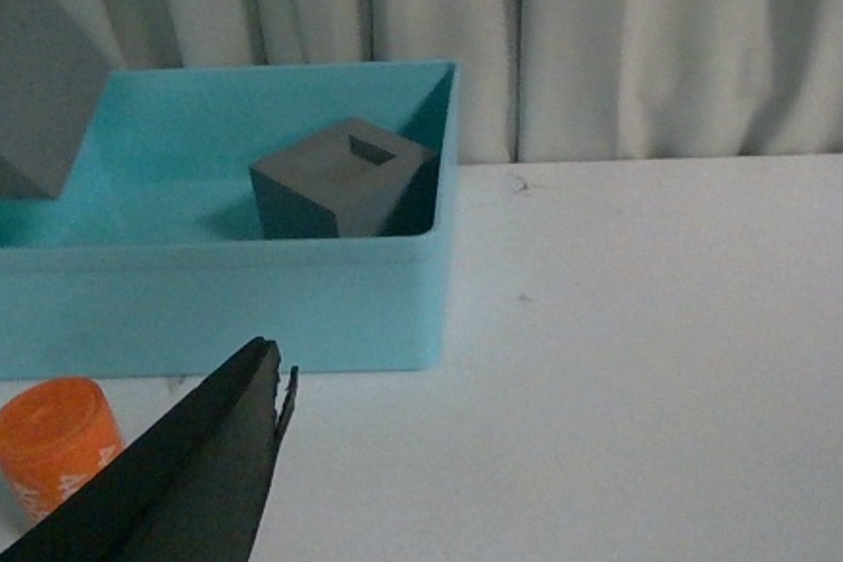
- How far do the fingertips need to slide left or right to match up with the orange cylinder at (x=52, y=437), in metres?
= 0.192 left
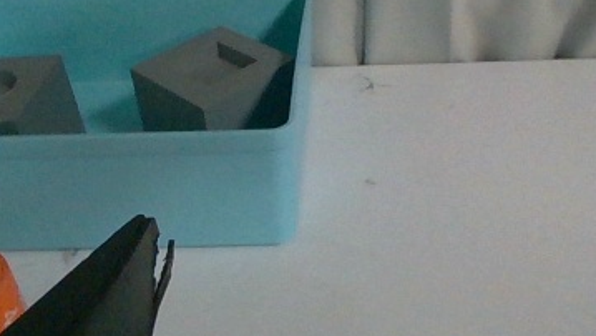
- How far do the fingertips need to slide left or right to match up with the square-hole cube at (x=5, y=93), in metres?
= 0.249 left
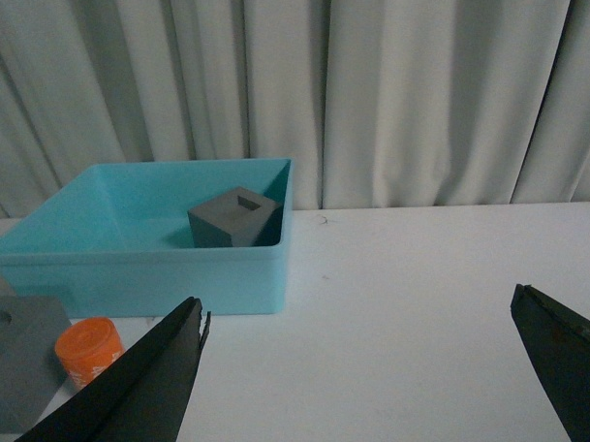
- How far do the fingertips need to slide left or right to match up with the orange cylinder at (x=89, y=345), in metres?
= 0.191 left
